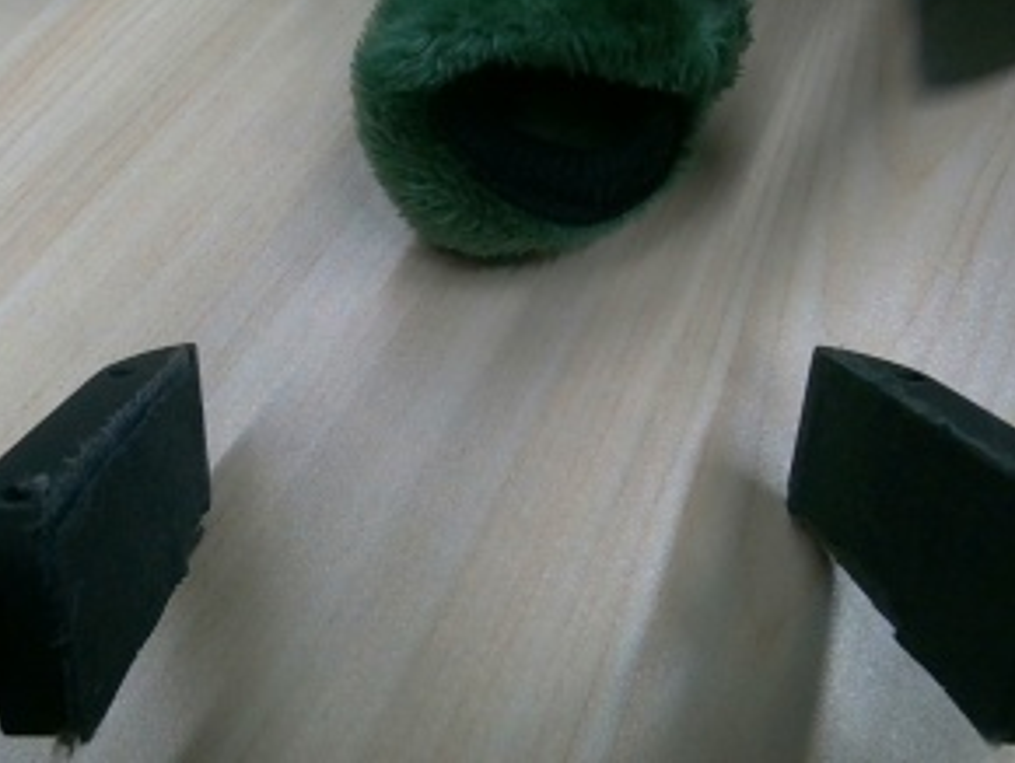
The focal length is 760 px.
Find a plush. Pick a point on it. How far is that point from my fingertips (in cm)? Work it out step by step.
Where the fingertips would meet: at (498, 393), depth ≈ 11.4 cm
Plush: at (554, 36), depth ≈ 9.0 cm
Forward = object depth − fingertip depth = 9.0 − 11.4 = -2.4 cm
Right of the fingertips ≈ 0.5 cm
Down from the fingertips ≈ -4.4 cm
Total distance = √(forward² + right² + down²) = √((-2.4)² + 0.5² + (-4.4)²) = 5.0 cm
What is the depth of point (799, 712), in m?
0.09
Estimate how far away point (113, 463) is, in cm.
6.7
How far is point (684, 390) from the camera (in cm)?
11.3
